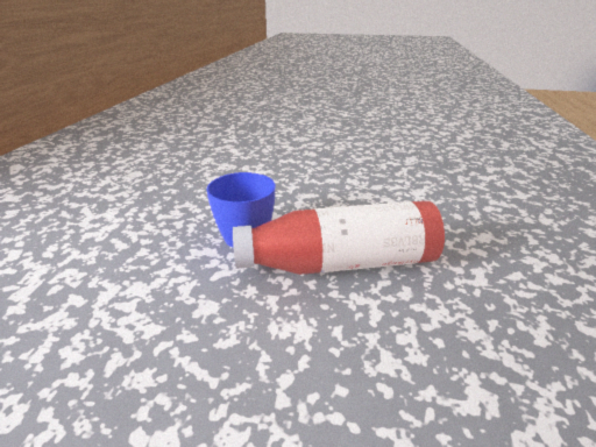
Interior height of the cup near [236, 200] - 4.2 centimeters
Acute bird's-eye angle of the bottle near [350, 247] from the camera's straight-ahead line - 81 deg
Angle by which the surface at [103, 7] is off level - 90 deg
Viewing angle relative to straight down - 58 deg
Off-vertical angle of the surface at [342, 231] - 48 deg
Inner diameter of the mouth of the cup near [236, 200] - 5.2 centimeters
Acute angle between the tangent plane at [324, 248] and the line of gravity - 21 deg
